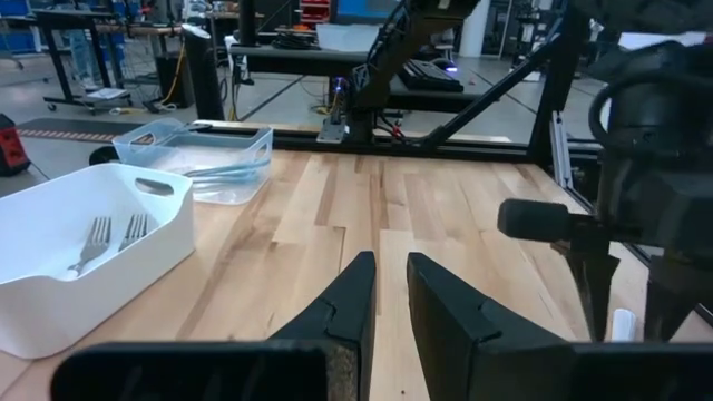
Measured from the camera, point (168, 125) is 24 in away.
From where the picture was taken, point (344, 135) is about 29 in away.
As for point (487, 293) and point (116, 260), the farther away is point (487, 293).
Point (303, 168) sits 25 in from the camera.
Looking through the camera, point (251, 113) is about 138 in away.
From where the picture was taken, point (206, 75) is about 71 in away.
Point (168, 125) lies at a distance from point (487, 293) of about 22 in.
